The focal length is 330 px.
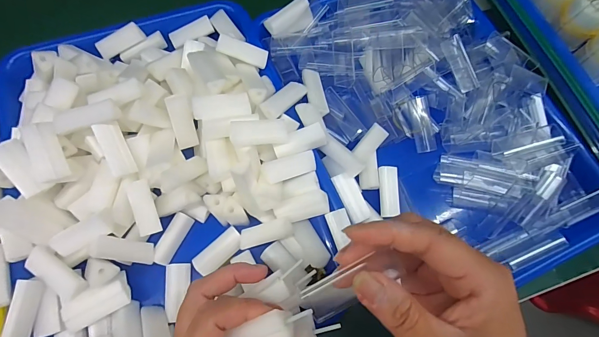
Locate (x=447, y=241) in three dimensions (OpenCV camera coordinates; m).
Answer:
(0.073, 0.036, 0.161)

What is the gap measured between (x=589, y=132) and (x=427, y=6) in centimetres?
19.8

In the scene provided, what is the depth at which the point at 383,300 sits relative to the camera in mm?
158

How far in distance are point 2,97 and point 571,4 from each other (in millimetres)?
540

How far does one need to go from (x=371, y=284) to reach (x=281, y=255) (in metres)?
0.14

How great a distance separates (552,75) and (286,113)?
0.27 metres

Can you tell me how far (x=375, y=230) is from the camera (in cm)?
16.4

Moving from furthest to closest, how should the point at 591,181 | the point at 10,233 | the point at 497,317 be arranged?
the point at 591,181, the point at 10,233, the point at 497,317

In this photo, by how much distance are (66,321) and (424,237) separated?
0.26m

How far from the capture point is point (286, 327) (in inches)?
6.95

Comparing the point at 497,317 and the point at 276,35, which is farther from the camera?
the point at 276,35

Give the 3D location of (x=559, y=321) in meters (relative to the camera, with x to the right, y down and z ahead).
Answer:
(0.803, 0.474, 1.018)

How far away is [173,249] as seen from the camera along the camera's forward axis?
289mm

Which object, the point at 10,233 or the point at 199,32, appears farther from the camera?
the point at 199,32

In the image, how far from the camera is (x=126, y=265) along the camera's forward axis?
0.928 ft

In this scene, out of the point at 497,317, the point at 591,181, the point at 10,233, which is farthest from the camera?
the point at 591,181

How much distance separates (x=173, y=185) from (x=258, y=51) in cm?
14.3

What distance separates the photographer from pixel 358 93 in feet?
1.09

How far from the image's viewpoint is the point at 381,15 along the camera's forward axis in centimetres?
34.5

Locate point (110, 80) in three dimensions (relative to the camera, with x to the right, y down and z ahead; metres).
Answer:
(-0.163, -0.076, 0.284)

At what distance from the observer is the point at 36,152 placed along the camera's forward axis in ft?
0.80

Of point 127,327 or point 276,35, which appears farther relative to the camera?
point 276,35

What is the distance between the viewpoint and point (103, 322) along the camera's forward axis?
10.27 inches
